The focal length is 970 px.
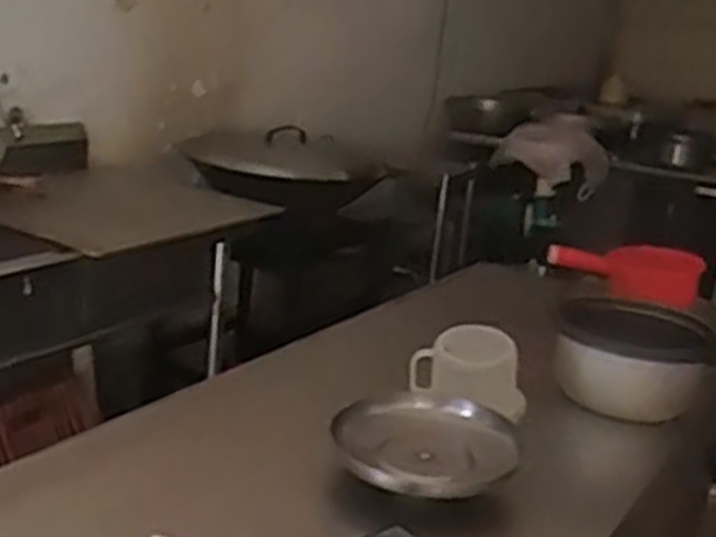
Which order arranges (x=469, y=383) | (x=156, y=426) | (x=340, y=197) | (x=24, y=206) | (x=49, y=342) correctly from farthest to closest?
(x=340, y=197) > (x=24, y=206) > (x=49, y=342) > (x=469, y=383) > (x=156, y=426)

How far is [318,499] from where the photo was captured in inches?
41.83

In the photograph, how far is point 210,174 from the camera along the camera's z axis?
283.9 cm

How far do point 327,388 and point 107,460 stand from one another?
1.016 ft

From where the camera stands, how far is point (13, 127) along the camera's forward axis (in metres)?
2.356

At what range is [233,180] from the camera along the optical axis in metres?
2.783

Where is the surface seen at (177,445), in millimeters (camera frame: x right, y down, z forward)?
(-207, 203, 1113)

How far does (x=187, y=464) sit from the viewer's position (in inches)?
42.08

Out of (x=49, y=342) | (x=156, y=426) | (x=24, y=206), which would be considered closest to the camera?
(x=156, y=426)

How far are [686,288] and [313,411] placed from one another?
2.917ft

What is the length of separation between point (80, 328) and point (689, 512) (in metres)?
1.216

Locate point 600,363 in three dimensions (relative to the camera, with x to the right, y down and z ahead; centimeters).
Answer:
(35.3, 13.8, 139.7)

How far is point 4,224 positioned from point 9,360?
1.550 ft

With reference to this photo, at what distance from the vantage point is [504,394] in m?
1.319

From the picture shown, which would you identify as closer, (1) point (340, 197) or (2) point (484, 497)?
(2) point (484, 497)

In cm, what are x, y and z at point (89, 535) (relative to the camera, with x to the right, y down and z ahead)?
(-26.1, 25.9, 95.0)

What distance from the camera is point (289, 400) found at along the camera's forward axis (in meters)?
1.227

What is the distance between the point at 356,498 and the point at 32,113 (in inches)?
70.44

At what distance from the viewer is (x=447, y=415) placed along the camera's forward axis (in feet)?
3.892

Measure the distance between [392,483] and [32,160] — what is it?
5.556ft

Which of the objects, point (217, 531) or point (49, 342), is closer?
point (217, 531)

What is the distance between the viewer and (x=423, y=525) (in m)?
1.048

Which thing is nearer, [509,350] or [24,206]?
[509,350]
